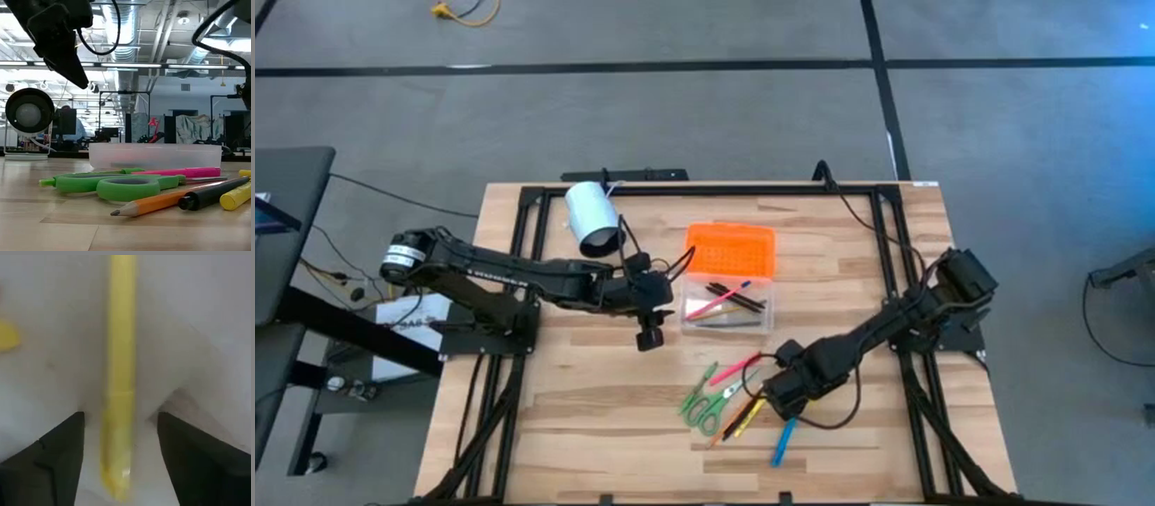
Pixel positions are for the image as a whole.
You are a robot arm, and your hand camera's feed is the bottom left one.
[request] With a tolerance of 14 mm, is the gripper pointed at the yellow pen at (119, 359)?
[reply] Nope.
